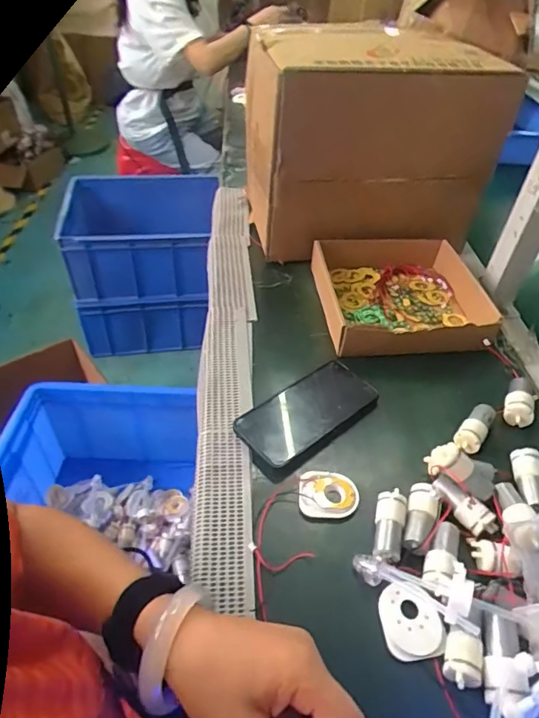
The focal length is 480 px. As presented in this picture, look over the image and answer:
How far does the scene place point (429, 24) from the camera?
1139mm

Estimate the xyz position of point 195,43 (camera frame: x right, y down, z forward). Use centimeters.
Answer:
(-21.2, -90.8, 137.6)

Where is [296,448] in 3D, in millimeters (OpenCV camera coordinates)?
(28, 92, 495)

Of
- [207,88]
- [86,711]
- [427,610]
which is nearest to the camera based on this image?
[86,711]

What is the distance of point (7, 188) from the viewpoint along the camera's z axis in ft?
7.12

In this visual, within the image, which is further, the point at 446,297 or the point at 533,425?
the point at 446,297

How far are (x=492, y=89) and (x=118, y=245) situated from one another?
1.01 m

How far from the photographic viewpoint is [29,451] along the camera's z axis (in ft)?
3.01

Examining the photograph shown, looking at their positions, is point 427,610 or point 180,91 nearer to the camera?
point 427,610

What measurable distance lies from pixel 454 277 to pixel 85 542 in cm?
61.6

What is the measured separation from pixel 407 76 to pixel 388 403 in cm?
41.2

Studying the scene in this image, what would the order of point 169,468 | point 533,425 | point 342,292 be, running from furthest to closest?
point 169,468 → point 342,292 → point 533,425

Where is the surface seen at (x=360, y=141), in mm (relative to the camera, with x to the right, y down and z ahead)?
(116, -279, 612)

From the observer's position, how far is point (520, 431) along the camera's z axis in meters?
0.54

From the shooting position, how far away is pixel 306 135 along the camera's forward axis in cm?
58.2

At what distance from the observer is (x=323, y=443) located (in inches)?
20.30

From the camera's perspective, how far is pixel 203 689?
26.1 centimetres

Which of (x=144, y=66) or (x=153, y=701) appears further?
(x=144, y=66)

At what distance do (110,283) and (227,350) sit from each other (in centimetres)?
92.0

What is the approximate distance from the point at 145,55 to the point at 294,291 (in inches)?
46.23

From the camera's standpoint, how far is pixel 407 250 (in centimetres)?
73.7

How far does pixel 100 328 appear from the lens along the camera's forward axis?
1520mm

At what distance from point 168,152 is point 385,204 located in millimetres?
1164
